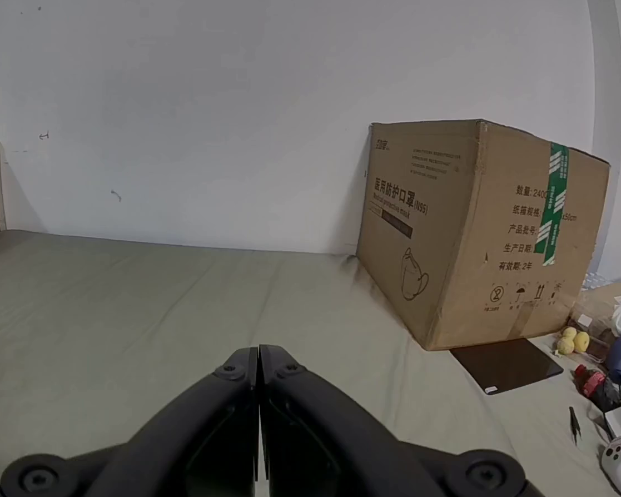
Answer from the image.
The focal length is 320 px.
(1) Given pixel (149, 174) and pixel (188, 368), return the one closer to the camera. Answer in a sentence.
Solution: Pixel (188, 368) sits closer.
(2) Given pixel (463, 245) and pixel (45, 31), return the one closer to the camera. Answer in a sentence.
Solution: Pixel (463, 245) sits closer.
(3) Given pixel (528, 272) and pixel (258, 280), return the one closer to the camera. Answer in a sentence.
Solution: Pixel (528, 272) sits closer.
